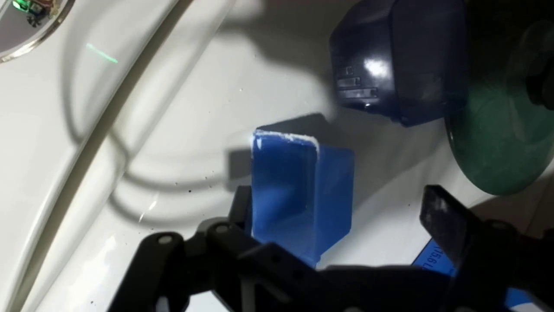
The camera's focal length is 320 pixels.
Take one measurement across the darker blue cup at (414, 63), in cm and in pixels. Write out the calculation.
Physical size ≈ 8.7 cm
Edge pixels: (331, 63), (467, 63)
Size in the image = 467 - 331 = 136 px
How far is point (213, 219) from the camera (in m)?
0.208
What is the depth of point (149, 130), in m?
0.187
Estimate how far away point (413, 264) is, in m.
0.312
